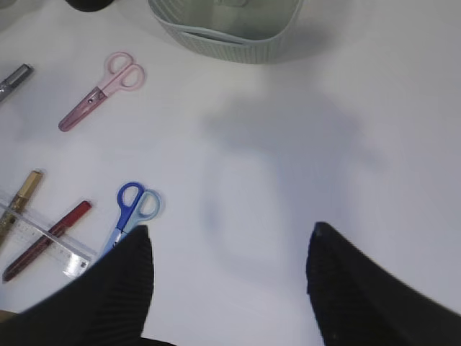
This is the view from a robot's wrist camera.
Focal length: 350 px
With respect to the fingers, the blue scissors seen at x=130, y=212 is located on the left.
In the gripper's forward direction, the gap from the tips to the blue scissors seen at x=130, y=212 measures 9.8 inches.
